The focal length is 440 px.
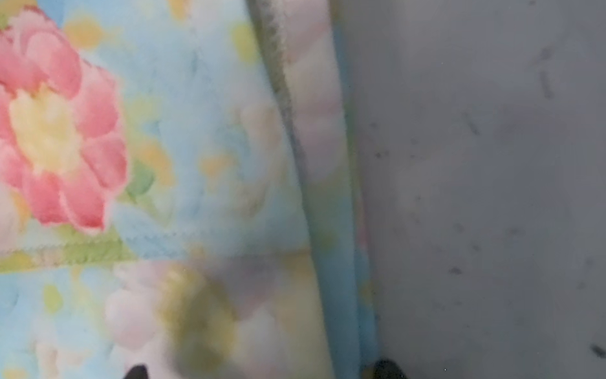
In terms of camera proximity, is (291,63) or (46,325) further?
(46,325)

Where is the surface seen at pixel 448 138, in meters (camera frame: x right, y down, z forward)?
(0.029, -0.010, 0.094)

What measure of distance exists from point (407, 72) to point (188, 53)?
46 mm

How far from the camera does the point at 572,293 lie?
0.093 m

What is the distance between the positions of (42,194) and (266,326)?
0.064 metres

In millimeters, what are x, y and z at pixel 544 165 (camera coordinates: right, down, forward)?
(46, -5, 90)

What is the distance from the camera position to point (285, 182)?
9.2cm

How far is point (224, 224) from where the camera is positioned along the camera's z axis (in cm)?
9.6

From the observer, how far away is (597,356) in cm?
9.3

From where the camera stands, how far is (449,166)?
0.310 ft

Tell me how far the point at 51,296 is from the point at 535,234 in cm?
11.3

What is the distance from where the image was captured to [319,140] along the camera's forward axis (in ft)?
0.301

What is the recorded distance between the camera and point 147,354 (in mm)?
106

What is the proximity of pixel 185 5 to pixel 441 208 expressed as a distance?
67 mm

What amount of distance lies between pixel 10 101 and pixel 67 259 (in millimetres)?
40

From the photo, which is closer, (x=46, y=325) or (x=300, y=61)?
(x=300, y=61)

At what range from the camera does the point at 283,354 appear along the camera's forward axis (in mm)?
98

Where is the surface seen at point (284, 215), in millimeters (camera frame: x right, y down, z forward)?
(-4, 5, 93)

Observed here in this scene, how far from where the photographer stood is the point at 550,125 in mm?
89
